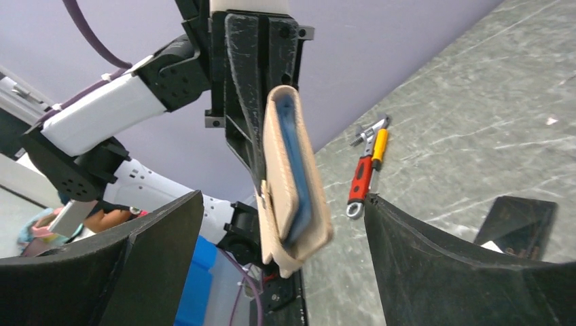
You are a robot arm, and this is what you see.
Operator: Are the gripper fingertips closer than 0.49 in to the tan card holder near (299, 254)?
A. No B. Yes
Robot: A. No
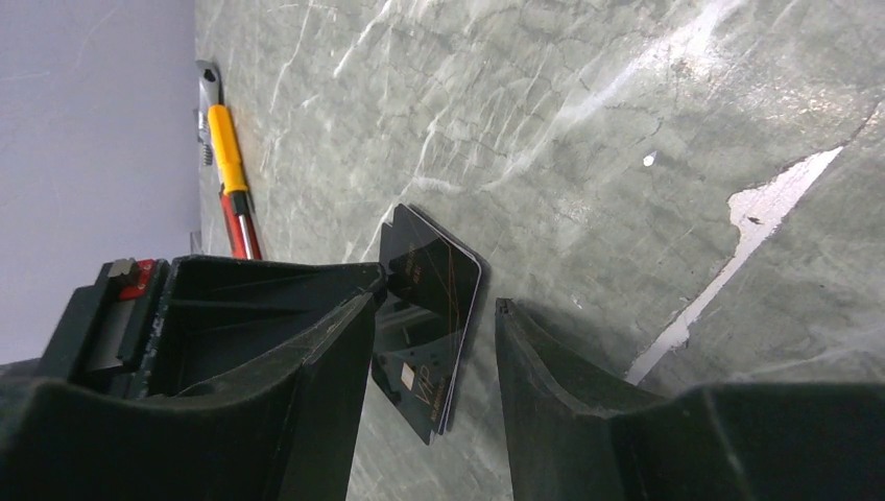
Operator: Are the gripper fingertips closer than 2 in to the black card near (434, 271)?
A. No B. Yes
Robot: B. Yes
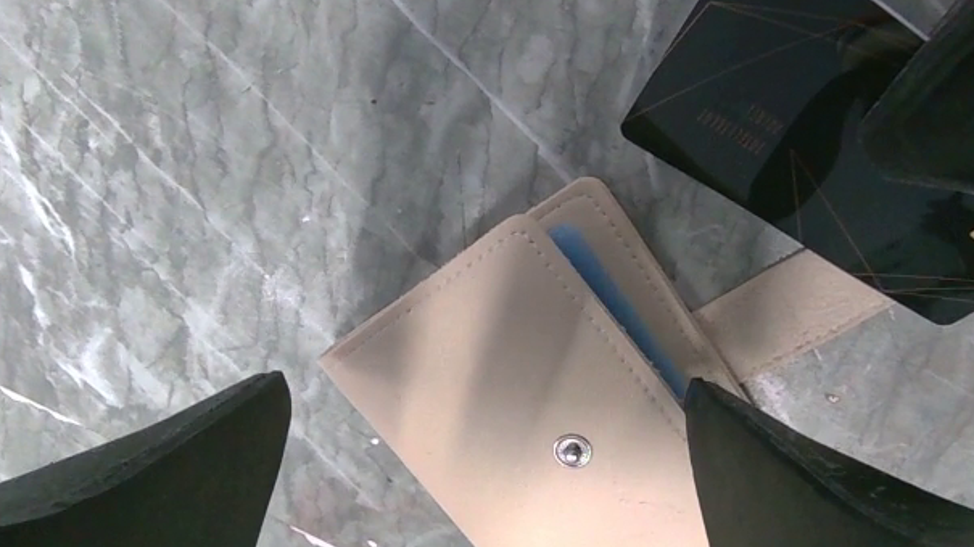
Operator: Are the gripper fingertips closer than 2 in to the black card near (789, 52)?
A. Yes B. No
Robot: B. No
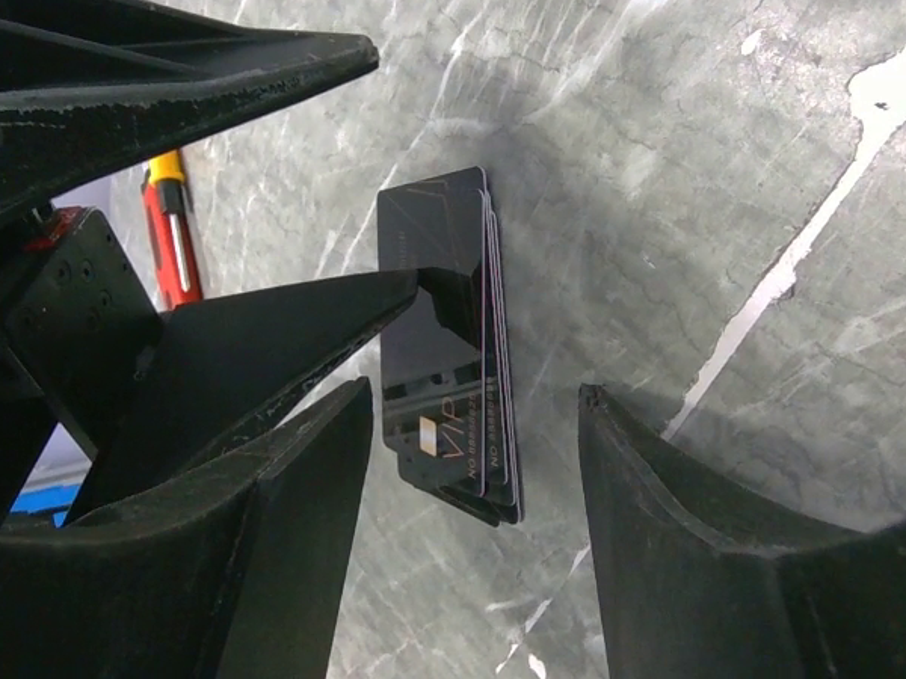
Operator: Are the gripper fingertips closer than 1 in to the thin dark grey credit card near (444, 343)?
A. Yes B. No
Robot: B. No
